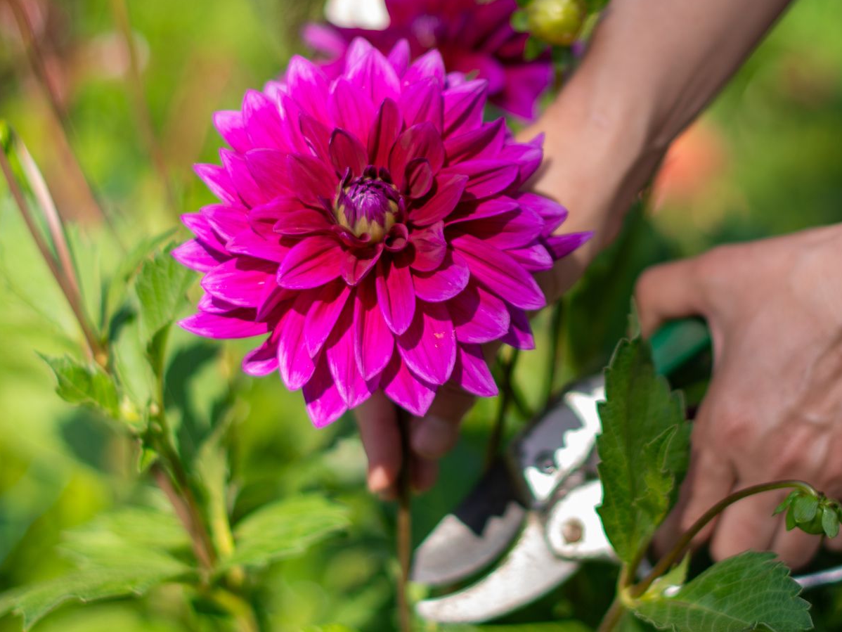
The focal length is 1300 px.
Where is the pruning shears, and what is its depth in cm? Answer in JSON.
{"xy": [566, 502], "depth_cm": 51.9}
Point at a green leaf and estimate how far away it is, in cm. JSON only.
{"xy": [639, 448], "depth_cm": 43.2}
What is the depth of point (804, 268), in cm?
48.3
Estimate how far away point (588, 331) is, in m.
0.632
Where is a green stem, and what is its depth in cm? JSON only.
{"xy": [7, 170], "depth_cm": 46.3}
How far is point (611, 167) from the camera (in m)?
0.514
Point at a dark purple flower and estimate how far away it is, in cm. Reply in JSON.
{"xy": [452, 38], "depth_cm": 52.4}
